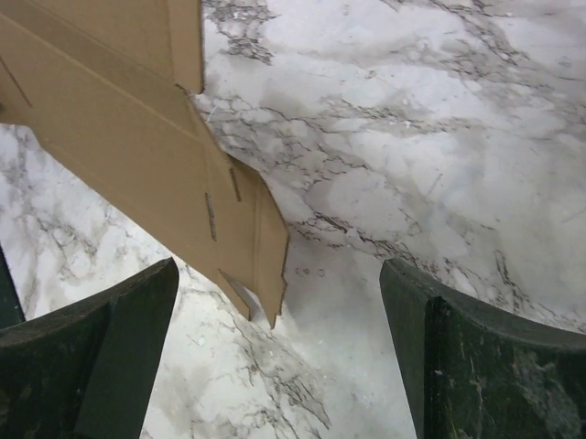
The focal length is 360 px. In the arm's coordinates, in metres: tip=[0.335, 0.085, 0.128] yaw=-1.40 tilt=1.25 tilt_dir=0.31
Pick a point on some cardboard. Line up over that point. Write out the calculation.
Cardboard: pixel (108, 116)
Going straight down, the gripper lands at: (350, 298)
Gap right in the picture ≈ -0.107 m
Gap up in the picture ≈ 0.099 m
Picture right, in the arm's axes = (cos(yaw), sin(yaw)) = (cos(-1.40), sin(-1.40)) = (0.170, -0.985)
Picture up, in the arm's axes = (-sin(yaw), cos(yaw)) = (0.985, 0.170)
Move = gap right · picture right + gap up · picture up = -0.107 · (0.170, -0.985) + 0.099 · (0.985, 0.170) = (0.079, 0.122) m
Goal = tip + move = (0.335, 0.085) + (0.079, 0.122) = (0.414, 0.207) m
Length of the move = √(0.079² + 0.122²) = 0.145 m
Lined up before the move (within 0.02 m)? 0.145 ≥ 0.02, so no
